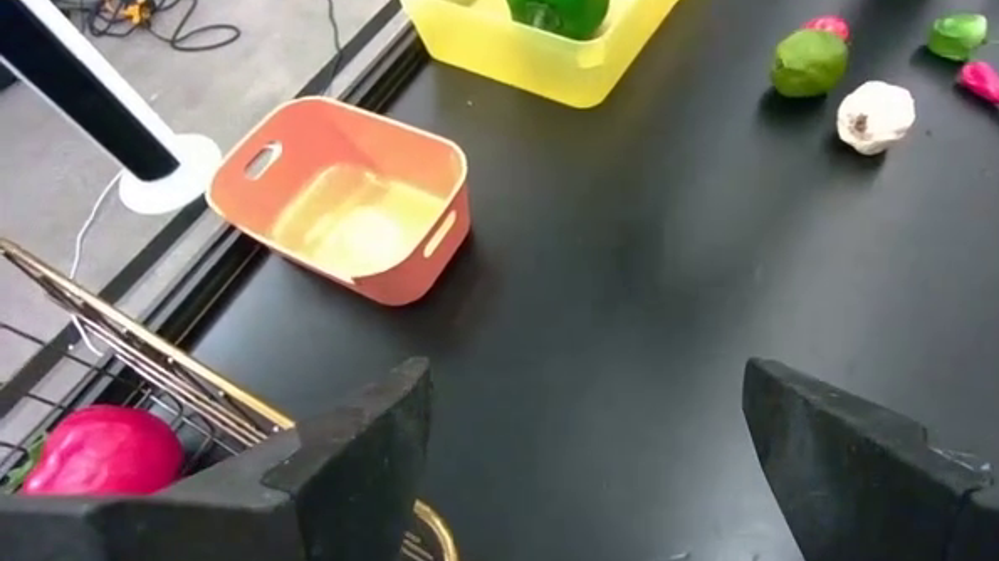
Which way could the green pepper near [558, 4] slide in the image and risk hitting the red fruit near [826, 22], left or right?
right
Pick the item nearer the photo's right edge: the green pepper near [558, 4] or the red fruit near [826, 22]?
the red fruit
